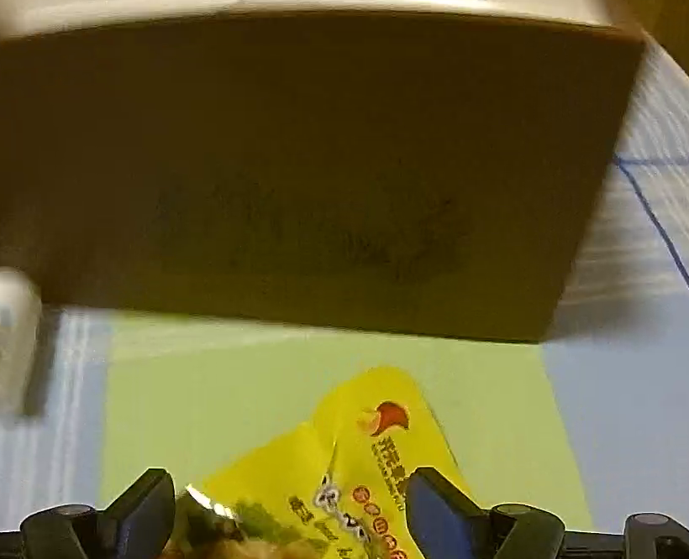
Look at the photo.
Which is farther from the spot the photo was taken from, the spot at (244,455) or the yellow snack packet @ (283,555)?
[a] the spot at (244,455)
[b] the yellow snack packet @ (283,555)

[a] the spot at (244,455)

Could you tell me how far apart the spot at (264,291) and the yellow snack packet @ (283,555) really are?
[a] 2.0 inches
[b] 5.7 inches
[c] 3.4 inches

[c] 3.4 inches

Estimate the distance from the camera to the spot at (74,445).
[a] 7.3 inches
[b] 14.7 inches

[a] 7.3 inches

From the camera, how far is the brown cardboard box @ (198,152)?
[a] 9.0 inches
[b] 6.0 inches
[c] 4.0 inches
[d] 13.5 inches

[b] 6.0 inches

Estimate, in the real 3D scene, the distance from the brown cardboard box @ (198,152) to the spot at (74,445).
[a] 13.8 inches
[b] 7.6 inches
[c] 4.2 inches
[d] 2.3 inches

[c] 4.2 inches

